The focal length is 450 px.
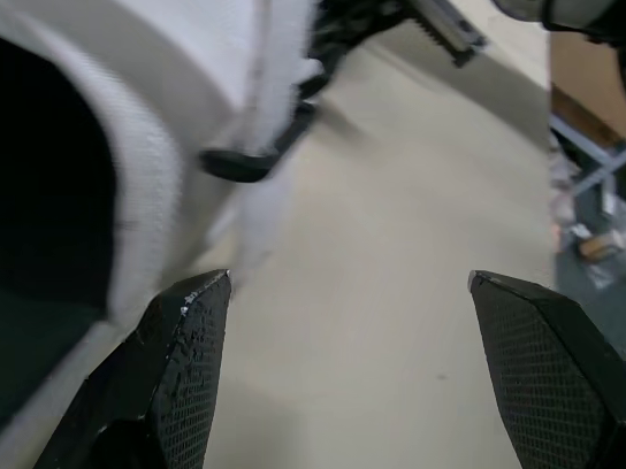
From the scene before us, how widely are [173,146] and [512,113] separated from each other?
27.4 cm

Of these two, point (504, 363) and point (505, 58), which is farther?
point (505, 58)

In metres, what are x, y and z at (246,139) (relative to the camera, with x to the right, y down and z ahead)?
(-0.013, -0.018, 0.089)

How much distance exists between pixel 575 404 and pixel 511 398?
0.021 metres

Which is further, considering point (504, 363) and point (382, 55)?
point (382, 55)

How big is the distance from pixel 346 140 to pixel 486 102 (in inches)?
5.13

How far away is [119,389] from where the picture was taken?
2.34 inches

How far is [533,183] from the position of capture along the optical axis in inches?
10.43

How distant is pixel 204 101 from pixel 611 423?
0.261 ft

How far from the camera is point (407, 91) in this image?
257 mm

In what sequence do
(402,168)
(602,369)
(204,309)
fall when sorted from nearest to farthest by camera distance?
1. (602,369)
2. (204,309)
3. (402,168)

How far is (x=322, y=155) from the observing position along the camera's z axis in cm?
19.9

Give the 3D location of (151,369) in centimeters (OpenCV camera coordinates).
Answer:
(-2.2, 1.9, 6.2)

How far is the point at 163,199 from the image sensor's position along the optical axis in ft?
0.268

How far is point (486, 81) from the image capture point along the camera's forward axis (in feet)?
1.003

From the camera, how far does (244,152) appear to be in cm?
8.9

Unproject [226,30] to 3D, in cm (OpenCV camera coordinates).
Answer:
(-1.6, -3.8, 8.5)

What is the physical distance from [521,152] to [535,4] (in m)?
0.081

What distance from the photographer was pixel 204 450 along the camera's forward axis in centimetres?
7.8

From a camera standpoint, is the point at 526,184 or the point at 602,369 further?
the point at 526,184

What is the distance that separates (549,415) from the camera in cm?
6.9

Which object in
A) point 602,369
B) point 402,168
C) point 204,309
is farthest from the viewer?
point 402,168

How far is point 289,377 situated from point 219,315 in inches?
2.17
